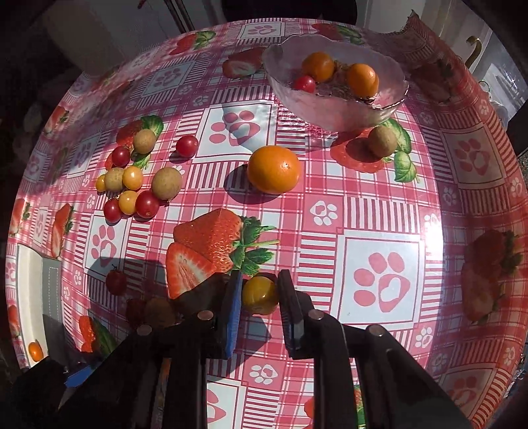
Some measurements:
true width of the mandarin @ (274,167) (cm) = 3.6
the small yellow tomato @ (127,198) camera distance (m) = 0.154
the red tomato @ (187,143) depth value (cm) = 15.8
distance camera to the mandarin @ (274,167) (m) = 0.124
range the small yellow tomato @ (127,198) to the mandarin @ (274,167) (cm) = 13.1
